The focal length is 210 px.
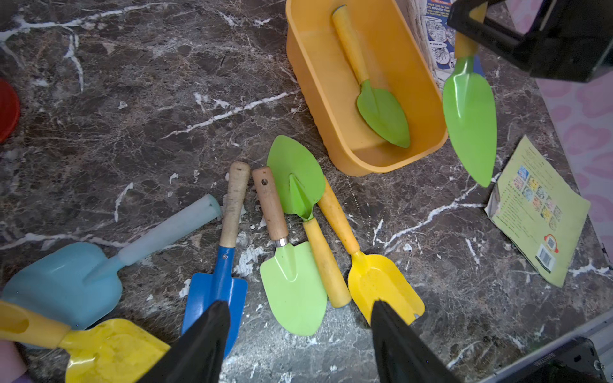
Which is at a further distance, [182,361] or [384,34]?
[384,34]

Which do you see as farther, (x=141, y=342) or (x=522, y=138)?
(x=522, y=138)

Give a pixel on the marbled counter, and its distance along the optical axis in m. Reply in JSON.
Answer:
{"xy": [133, 115], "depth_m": 0.256}

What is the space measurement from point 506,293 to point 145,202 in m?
0.515

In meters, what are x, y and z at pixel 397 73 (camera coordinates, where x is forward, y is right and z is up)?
(0.321, 0.147, 0.163)

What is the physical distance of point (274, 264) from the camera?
9.89 inches

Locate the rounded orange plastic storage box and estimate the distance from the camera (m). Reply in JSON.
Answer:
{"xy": [331, 126], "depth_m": 0.252}

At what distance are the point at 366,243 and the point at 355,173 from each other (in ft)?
0.302

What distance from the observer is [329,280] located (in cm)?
24.9

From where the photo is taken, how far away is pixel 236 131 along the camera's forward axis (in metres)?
0.280

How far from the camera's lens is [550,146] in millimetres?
414

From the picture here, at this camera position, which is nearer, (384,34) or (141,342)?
(141,342)

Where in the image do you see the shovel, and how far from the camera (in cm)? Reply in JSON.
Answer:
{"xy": [470, 115], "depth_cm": 20.3}

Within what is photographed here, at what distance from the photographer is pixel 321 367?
251mm

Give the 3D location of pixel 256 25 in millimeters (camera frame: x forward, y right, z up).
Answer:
(317, -63, 228)

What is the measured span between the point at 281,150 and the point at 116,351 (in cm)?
25.9

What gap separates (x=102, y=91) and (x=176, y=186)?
13.8 cm

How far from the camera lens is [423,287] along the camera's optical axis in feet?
0.982

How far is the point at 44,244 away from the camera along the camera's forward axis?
214 millimetres

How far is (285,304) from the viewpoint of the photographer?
0.813ft
